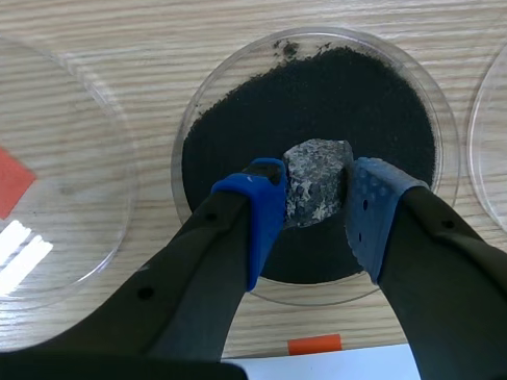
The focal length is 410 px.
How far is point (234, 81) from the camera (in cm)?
13.4
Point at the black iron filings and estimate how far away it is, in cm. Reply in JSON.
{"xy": [308, 117], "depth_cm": 13.6}
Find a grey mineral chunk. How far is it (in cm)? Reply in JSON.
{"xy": [314, 181], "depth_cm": 14.4}
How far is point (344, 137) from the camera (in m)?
0.138
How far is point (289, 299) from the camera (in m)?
0.156
